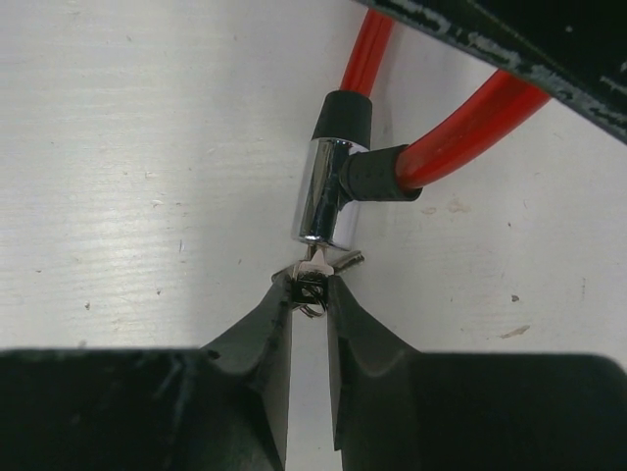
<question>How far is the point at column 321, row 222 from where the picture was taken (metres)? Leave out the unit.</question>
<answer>0.142</answer>
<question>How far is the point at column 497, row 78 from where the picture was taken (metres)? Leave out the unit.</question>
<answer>0.079</answer>
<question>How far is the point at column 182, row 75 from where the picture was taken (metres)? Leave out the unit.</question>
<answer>0.156</answer>
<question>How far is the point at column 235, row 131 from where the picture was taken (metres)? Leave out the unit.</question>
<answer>0.160</answer>
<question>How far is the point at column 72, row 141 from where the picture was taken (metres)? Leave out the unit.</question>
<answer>0.152</answer>
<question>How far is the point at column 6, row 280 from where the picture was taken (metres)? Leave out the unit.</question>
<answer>0.153</answer>
